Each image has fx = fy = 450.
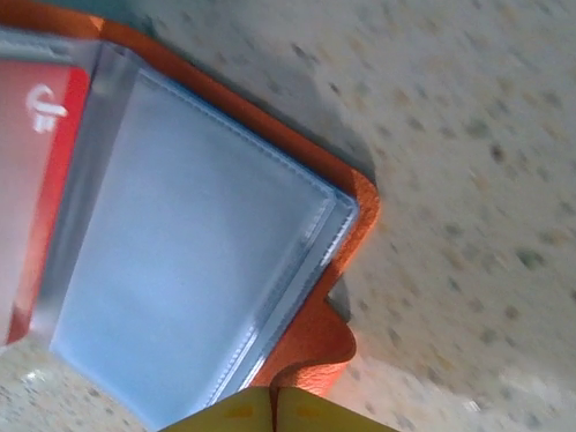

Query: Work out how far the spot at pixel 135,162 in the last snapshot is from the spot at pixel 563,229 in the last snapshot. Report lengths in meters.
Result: 0.094
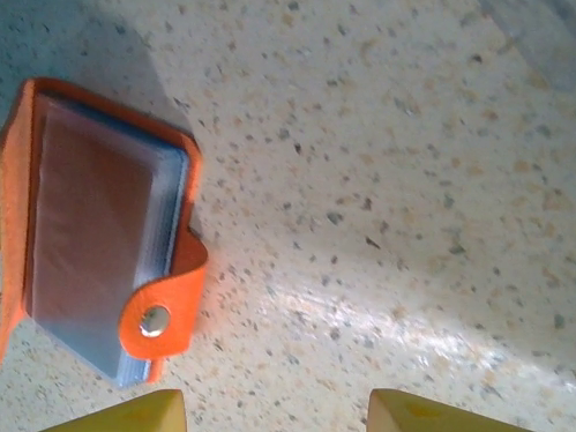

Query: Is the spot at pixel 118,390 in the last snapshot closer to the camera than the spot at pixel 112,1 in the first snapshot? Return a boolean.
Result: False
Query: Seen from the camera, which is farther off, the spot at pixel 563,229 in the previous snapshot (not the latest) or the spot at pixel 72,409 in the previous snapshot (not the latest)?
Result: spot at pixel 72,409 in the previous snapshot (not the latest)
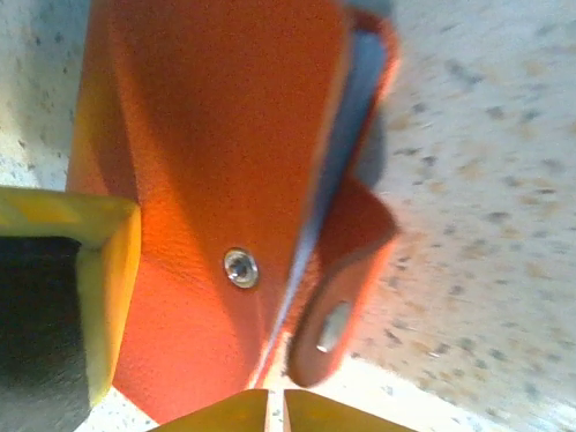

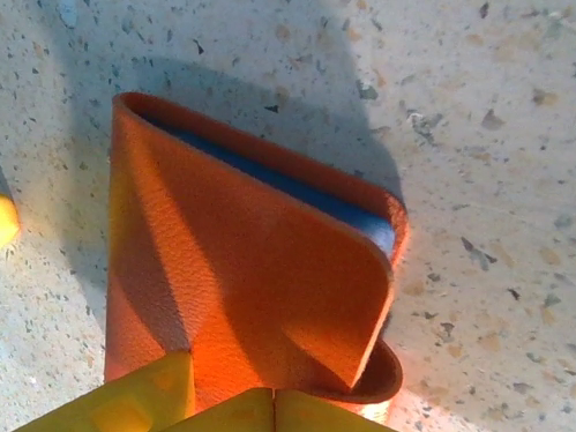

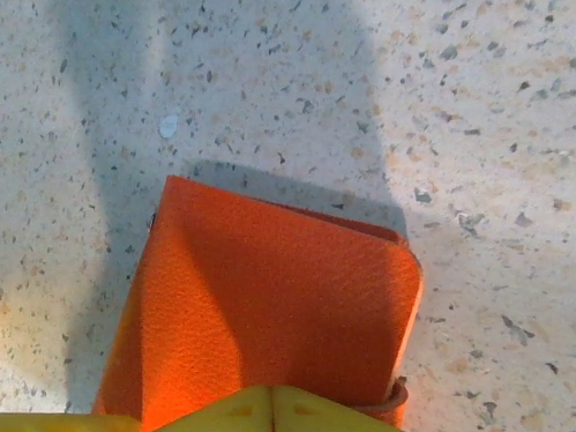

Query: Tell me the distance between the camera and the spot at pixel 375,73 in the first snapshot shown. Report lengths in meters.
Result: 0.091
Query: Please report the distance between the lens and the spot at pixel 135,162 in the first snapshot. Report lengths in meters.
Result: 0.111
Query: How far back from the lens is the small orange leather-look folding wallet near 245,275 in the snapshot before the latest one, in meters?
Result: 0.093
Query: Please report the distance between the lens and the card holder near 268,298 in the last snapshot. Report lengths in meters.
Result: 0.094
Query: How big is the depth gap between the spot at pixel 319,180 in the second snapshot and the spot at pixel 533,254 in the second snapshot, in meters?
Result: 0.022
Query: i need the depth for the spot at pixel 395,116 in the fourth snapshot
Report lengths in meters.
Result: 0.080
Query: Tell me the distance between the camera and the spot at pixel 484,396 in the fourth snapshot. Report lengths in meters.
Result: 0.087
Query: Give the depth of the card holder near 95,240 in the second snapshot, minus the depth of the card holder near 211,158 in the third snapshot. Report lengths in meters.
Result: 0.063
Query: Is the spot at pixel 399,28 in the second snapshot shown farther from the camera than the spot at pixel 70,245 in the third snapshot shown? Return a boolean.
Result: True
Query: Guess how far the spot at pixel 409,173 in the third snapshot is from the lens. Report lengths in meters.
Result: 0.093
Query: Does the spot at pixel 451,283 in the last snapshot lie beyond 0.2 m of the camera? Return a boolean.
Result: False
